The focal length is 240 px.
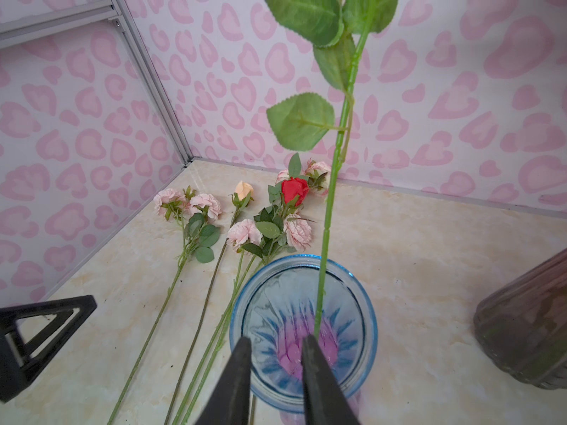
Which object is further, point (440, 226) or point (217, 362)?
point (440, 226)

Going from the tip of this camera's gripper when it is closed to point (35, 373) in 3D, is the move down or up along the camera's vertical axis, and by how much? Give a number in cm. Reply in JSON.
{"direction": "down", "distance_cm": 7.3}

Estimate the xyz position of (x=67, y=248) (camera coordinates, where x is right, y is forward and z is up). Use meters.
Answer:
(-0.546, 0.576, -0.085)

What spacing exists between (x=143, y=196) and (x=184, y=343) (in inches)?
20.14

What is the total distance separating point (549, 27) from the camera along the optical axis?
333 mm

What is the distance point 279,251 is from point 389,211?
24.3cm

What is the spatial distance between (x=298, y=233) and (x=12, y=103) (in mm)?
614

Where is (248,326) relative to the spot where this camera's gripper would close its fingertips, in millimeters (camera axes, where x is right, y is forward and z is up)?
(-21, 81, -28)

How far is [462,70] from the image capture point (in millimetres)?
397

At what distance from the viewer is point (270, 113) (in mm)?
147

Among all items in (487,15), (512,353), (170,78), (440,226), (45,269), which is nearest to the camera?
(512,353)

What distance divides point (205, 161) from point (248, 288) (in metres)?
0.661

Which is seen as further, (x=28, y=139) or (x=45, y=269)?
(x=45, y=269)

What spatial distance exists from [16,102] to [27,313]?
49.9 cm

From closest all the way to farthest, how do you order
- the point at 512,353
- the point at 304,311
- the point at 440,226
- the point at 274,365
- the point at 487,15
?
1. the point at 274,365
2. the point at 304,311
3. the point at 512,353
4. the point at 487,15
5. the point at 440,226

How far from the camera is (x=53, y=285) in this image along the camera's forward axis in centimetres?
56.4

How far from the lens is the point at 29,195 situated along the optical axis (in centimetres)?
49.7

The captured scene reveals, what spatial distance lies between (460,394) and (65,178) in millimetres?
829

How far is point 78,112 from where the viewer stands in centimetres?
54.7

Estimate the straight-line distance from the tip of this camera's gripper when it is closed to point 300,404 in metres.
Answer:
0.065

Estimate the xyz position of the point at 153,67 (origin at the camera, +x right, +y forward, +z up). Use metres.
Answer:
(-0.365, 0.651, 0.381)

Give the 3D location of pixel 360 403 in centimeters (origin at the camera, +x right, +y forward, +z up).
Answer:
(9.7, 30.2, -22.5)

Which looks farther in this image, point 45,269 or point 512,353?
point 45,269

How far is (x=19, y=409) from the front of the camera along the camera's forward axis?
1.145ft

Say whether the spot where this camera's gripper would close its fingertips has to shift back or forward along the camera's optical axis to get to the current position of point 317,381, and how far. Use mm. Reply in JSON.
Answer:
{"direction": "back", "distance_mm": 26}

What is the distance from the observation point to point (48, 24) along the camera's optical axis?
17.79 inches

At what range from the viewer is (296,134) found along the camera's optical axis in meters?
0.154
